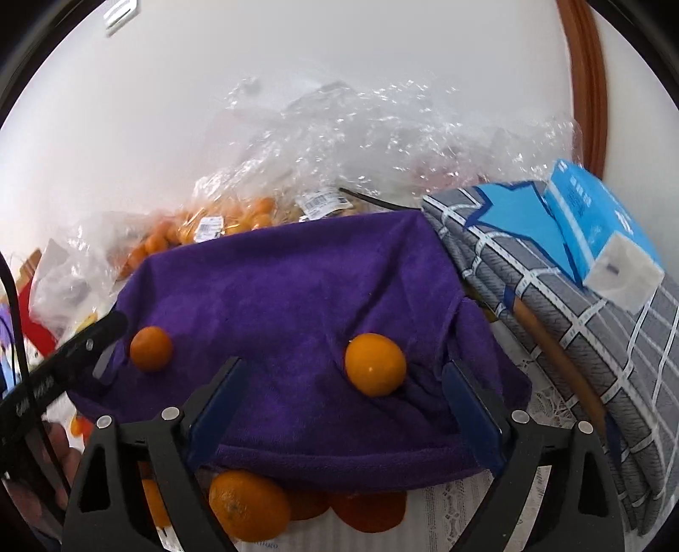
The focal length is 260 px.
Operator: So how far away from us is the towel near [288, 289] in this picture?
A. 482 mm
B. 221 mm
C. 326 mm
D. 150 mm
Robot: B
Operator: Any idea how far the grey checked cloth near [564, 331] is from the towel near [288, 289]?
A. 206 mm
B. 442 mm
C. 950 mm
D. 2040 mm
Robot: A
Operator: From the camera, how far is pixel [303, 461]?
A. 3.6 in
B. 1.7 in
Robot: A
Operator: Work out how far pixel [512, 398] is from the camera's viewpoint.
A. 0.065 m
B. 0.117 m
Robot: B
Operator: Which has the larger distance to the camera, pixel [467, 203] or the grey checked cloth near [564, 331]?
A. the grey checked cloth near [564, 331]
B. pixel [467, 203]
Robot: B
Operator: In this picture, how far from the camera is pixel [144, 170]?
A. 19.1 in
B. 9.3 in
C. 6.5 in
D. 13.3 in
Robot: D
